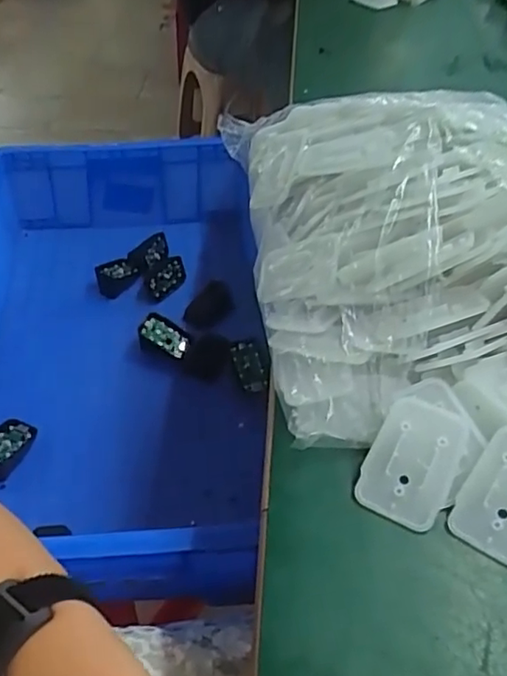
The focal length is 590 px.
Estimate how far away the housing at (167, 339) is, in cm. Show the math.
Endpoints: (139, 325), (189, 348)
Physical span ~ 7.1 cm
Span in the image = sqrt((189 - 139)**2 + (348 - 325)**2) = 55 px
Depth = focal length * physical span / span in the image = 590 * 7.1 / 55 = 76.2 cm
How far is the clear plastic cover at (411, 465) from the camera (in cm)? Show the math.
Endpoints: (437, 406), (388, 519)
Physical span ~ 7.0 cm
Span in the image = sqrt((437 - 388)**2 + (519 - 406)**2) = 123 px
Depth = focal length * physical span / span in the image = 590 * 7.0 / 123 = 33.6 cm
